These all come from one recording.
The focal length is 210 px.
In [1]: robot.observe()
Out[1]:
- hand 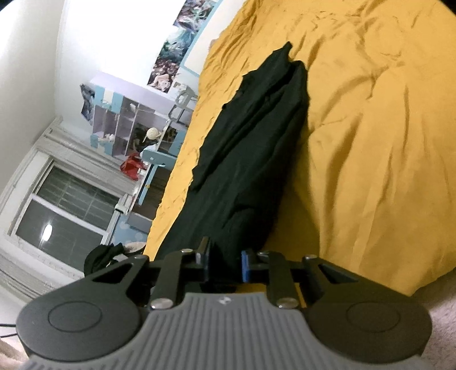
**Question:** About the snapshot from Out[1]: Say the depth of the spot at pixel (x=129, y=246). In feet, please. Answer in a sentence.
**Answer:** The range from the camera to the spot at pixel (x=129, y=246) is 8 feet.

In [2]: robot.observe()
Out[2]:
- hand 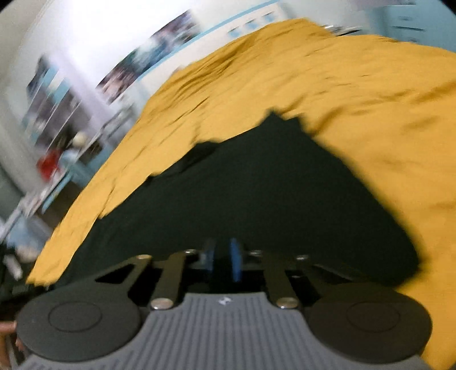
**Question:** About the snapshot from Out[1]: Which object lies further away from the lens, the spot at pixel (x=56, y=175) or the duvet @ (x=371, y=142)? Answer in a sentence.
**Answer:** Ranking the spot at pixel (x=56, y=175) and the duvet @ (x=371, y=142) by depth, the farther comes out as the spot at pixel (x=56, y=175).

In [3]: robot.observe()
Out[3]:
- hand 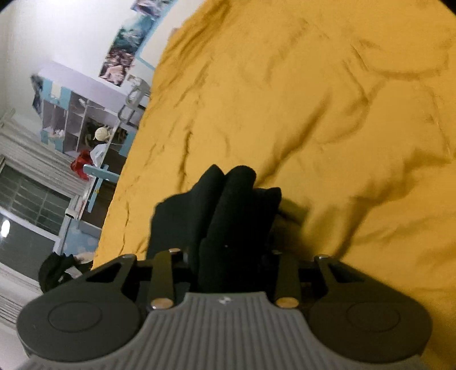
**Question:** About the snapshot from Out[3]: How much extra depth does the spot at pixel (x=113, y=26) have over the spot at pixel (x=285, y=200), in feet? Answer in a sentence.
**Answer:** Subtracting the depth of the spot at pixel (x=285, y=200) from that of the spot at pixel (x=113, y=26) gives 4 feet.

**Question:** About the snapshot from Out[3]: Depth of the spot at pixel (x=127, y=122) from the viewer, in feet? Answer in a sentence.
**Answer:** The distance from the camera to the spot at pixel (x=127, y=122) is 6 feet.

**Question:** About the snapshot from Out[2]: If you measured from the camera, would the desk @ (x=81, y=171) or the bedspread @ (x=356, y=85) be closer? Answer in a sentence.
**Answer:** Of the desk @ (x=81, y=171) and the bedspread @ (x=356, y=85), the shallower in depth is the bedspread.

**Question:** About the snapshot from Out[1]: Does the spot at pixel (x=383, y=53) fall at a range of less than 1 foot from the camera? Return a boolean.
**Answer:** true

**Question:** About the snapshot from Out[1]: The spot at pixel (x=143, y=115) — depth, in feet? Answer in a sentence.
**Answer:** The spot at pixel (x=143, y=115) has a depth from the camera of 8 feet.

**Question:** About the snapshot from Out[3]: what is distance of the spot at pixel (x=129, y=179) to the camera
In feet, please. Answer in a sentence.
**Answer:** From where the picture was taken, the spot at pixel (x=129, y=179) is about 3 feet away.

